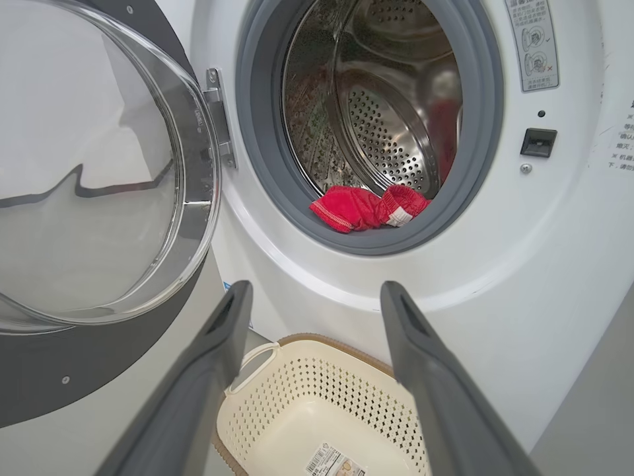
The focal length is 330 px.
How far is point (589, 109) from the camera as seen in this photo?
231 mm

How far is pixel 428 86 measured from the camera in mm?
615

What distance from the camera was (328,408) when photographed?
21.53 inches

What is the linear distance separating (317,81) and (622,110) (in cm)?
52.4

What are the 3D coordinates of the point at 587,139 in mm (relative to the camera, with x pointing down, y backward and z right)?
(-72, -237, 198)

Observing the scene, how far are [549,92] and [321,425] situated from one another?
532 mm

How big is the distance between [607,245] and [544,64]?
0.481ft

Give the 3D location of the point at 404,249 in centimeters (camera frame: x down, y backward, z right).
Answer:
(1.4, -39.3, 10.4)

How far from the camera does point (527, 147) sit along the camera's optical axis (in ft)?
0.886

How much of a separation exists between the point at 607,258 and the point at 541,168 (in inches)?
3.39

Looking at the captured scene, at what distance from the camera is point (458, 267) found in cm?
35.7

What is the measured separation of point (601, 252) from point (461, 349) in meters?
0.179

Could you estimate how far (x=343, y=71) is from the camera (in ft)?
2.163

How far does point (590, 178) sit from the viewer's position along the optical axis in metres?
0.240

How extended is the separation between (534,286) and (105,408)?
0.669 metres

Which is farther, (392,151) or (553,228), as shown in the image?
(392,151)

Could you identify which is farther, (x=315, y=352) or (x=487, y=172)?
(x=315, y=352)

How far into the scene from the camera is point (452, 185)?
1.050 feet

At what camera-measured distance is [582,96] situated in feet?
0.763

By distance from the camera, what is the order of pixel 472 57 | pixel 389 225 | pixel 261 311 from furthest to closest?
1. pixel 261 311
2. pixel 389 225
3. pixel 472 57

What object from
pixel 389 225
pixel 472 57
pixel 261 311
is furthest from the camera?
pixel 261 311

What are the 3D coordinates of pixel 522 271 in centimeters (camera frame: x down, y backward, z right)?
(3.1, -30.1, 18.8)

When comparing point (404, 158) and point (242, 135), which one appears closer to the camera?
point (242, 135)
